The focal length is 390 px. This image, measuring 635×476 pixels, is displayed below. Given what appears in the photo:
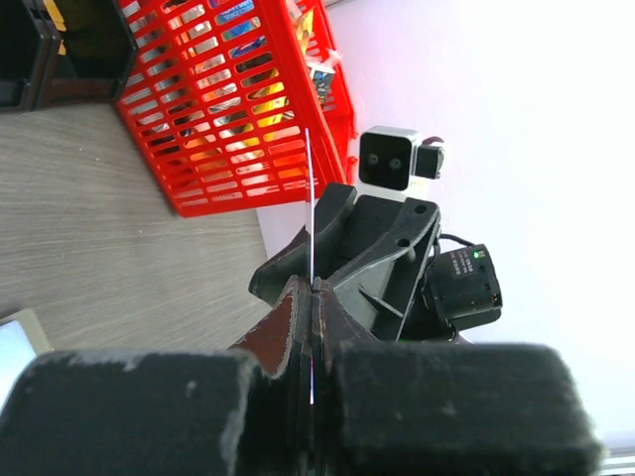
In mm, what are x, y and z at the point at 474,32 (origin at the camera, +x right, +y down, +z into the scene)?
(296, -395, 732)

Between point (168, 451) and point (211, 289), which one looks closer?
point (168, 451)

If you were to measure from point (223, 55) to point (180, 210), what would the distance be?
212 mm

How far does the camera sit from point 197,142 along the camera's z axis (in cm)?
46.3

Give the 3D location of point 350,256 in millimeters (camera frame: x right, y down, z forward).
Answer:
(22, 11, 267)

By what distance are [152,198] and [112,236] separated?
9.4cm

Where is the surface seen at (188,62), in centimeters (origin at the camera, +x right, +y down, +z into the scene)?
(-14.0, -19.0, 41.4)

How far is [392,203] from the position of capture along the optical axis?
275mm

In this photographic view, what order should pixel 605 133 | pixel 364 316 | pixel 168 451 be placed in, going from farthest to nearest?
1. pixel 605 133
2. pixel 364 316
3. pixel 168 451

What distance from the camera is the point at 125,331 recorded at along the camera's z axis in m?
0.393

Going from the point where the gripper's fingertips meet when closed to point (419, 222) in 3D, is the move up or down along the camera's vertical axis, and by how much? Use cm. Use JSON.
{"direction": "up", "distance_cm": 2.9}

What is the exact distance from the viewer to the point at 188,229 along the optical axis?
55.2 centimetres

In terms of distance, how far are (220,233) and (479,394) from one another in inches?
25.07

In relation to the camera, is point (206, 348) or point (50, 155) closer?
point (50, 155)

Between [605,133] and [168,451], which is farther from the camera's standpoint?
[605,133]

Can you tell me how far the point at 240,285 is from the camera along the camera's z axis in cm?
66.6

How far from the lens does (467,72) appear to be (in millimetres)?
739

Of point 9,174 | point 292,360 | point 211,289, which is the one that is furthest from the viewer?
point 211,289

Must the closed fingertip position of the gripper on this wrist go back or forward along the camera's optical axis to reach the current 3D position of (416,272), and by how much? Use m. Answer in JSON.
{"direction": "forward", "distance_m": 0.094}

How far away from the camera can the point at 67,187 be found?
1.211ft

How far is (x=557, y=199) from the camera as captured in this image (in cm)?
72.9

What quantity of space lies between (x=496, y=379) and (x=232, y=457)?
0.075 ft

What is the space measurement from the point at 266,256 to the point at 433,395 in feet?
2.573

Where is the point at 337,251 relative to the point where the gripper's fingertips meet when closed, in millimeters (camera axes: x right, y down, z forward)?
(17, -10, 122)

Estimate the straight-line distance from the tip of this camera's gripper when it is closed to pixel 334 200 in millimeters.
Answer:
131

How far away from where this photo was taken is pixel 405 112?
0.769 metres
